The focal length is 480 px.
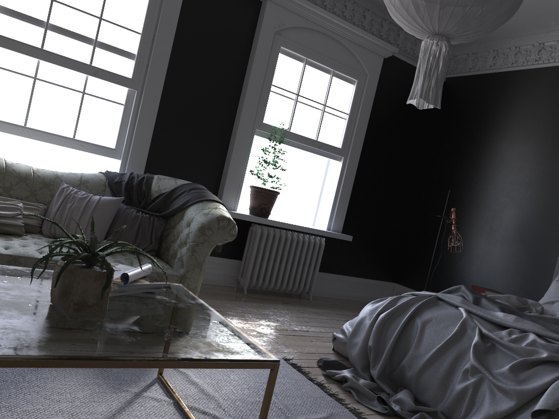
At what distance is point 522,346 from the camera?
9.71ft

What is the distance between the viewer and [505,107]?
6.37m

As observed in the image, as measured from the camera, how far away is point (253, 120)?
18.3 feet

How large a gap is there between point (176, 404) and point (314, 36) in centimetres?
471

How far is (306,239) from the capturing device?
19.5ft

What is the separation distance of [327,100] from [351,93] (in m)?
0.40

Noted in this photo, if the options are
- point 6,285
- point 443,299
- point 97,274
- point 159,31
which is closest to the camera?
point 97,274

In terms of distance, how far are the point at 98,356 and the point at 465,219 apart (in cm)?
595

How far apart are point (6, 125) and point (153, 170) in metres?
1.42

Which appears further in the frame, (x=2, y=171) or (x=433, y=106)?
(x=2, y=171)

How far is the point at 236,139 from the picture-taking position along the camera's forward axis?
18.0 feet

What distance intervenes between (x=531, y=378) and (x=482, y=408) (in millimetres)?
328

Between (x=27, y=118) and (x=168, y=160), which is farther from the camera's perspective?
(x=168, y=160)

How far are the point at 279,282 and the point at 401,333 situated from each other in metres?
2.42

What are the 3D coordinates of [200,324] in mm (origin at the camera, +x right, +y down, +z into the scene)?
(-340, 456, 2086)

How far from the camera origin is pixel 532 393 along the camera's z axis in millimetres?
2700

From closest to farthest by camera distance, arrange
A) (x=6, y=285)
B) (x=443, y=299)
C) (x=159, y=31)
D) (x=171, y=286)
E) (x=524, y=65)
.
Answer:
(x=6, y=285) → (x=171, y=286) → (x=443, y=299) → (x=159, y=31) → (x=524, y=65)

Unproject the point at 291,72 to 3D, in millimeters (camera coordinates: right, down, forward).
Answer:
(147, -1759, 5792)

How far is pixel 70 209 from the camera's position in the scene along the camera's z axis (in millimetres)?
3885

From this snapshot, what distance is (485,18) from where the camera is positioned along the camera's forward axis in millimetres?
2488

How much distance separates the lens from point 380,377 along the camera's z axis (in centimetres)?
341

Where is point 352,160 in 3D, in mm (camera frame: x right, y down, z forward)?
(974, -777, 6423)

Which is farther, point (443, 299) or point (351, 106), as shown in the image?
point (351, 106)
